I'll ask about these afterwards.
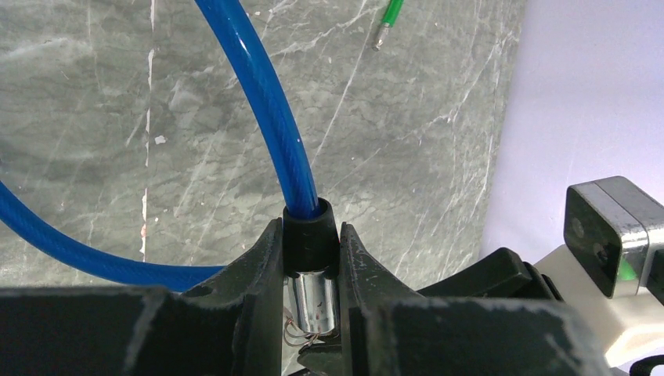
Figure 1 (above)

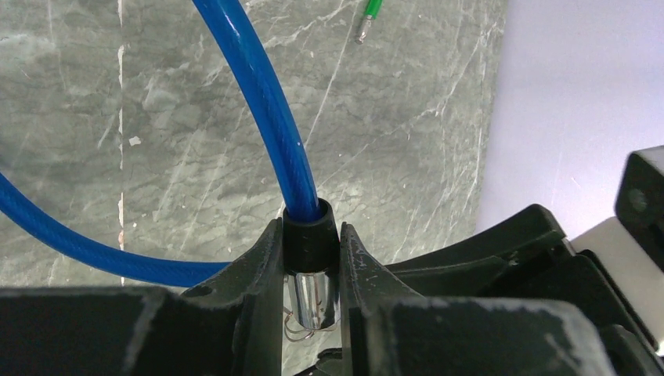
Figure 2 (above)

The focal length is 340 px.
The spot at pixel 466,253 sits 17.6 centimetres from the camera.
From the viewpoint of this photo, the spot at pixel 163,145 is 24.9 centimetres away.
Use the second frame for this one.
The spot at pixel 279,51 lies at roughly 30.2 centimetres from the camera.
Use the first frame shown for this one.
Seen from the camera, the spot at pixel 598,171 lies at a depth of 56.6 centimetres.
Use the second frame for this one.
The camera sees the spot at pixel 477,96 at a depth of 57.4 centimetres.
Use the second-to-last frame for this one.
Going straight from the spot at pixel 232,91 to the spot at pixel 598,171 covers 60.9 centimetres.
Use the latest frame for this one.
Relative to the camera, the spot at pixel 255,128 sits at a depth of 29.9 centimetres.
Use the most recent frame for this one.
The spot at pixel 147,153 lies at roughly 24.3 centimetres from the camera.
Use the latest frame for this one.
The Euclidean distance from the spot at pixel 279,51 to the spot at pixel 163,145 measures 13.1 centimetres.
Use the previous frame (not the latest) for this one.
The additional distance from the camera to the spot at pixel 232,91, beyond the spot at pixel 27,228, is 10.6 centimetres.
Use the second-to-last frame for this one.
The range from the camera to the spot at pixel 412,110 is 43.8 centimetres.
